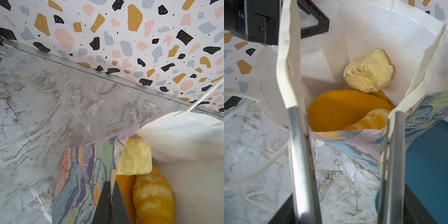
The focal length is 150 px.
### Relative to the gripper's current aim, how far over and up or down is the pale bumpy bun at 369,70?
right: 2.8 centimetres, up: 3.1 centimetres

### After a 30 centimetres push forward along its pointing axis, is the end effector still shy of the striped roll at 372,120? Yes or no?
no

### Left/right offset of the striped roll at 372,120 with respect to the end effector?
right: 3.2 centimetres

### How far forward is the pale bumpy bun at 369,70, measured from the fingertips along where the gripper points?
approx. 15.7 centimetres

